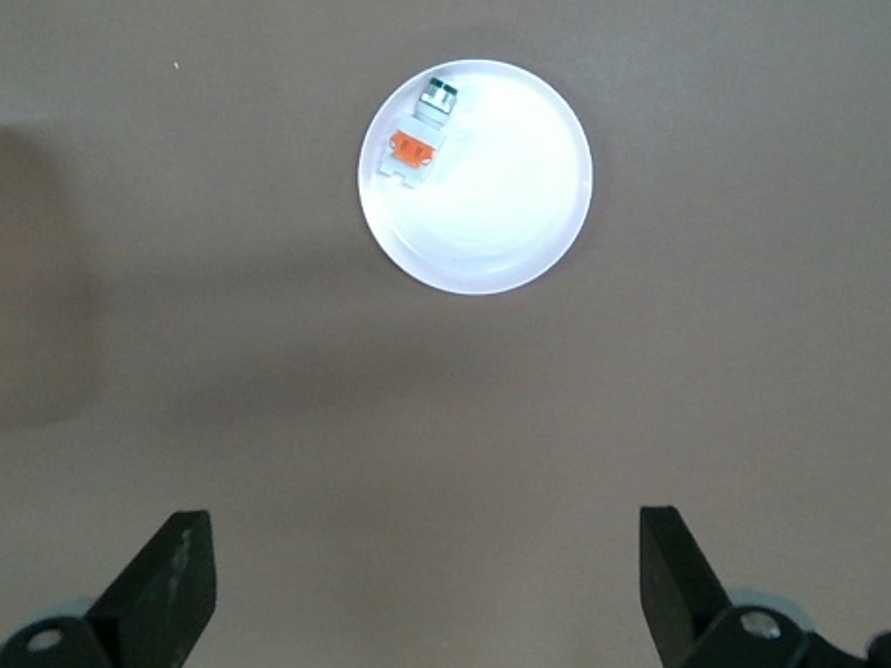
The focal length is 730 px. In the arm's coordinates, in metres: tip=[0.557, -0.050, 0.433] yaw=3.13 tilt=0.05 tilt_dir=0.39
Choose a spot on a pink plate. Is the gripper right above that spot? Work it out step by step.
Pink plate: at (508, 219)
Spot straight below the gripper: (478, 261)
Error right in the picture ≈ 0.024 m
Error up in the picture ≈ 0.033 m
Picture right, in the arm's axes = (cos(yaw), sin(yaw)) = (cos(3.13), sin(3.13)) = (-1.000, 0.012)
Picture up, in the arm's axes = (-sin(yaw), cos(yaw)) = (-0.012, -1.000)
Move = error right × picture right + error up × picture up = 0.024 × (-1.000, 0.012) + 0.033 × (-0.012, -1.000) = (-0.024, -0.033) m
Target = tip + move = (0.557, -0.050) + (-0.024, -0.033) = (0.533, -0.083) m
Distance to move = √((-0.024)² + (-0.033)²) = 0.041 m
Lined up (within 0.02 m)? 0.041 ≥ 0.02, so no
